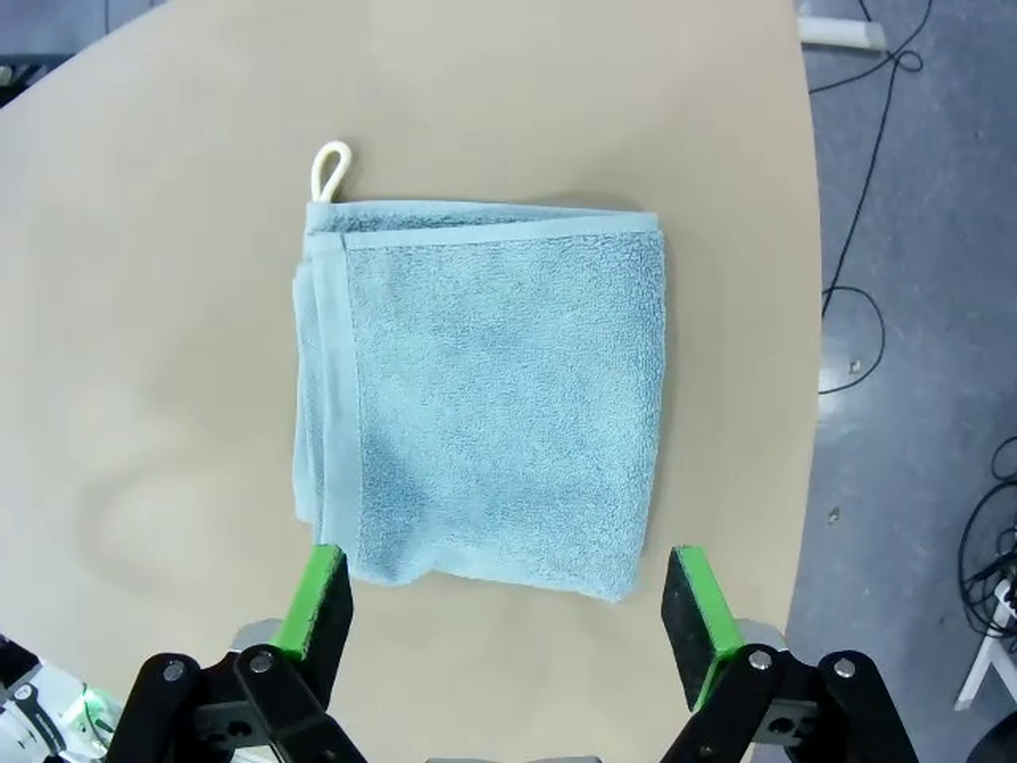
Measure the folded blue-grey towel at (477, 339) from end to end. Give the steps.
True span ~ 17.6 cm
Opposite edges: (464, 575), (486, 204)
Span in pixels = sqrt((486 - 464)**2 + (575 - 204)**2) = 372 px
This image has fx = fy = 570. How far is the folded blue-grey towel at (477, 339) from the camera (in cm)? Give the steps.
Depth = focal length * true span / span in pixels = 570 * 17.6 / 372 = 27.0 cm
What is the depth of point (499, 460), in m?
0.266
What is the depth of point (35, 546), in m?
0.420
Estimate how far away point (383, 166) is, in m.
0.263
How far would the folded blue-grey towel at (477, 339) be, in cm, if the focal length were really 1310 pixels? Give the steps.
Depth = focal length * true span / span in pixels = 1310 * 17.6 / 372 = 62.0 cm
